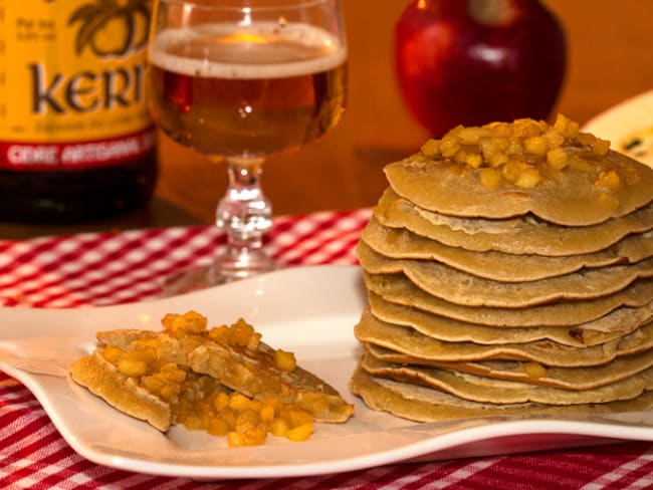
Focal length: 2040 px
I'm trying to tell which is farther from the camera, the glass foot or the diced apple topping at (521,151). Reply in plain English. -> Of the glass foot and the diced apple topping at (521,151), the camera is farther from the glass foot.
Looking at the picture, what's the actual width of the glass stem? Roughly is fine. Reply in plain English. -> The real width of the glass stem is roughly 0.02 m.
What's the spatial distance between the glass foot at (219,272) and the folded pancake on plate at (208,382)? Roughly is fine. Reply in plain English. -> The straight-line distance between the glass foot at (219,272) and the folded pancake on plate at (208,382) is 0.16 m.
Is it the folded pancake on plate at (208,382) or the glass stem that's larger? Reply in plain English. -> For the folded pancake on plate at (208,382) versus the glass stem, the larger object is the folded pancake on plate.
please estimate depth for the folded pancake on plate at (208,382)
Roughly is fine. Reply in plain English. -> The estimated depth of the folded pancake on plate at (208,382) from the camera is 0.64 m.
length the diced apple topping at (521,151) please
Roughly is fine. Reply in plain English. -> Taking its longest dimension, the diced apple topping at (521,151) measures about 0.06 m.
